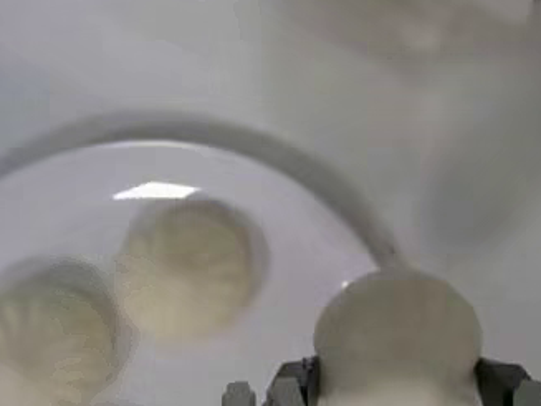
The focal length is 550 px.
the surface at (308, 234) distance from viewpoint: 35.9 centimeters
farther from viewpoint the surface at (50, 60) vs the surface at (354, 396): the surface at (50, 60)
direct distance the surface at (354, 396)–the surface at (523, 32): 32.2 centimeters
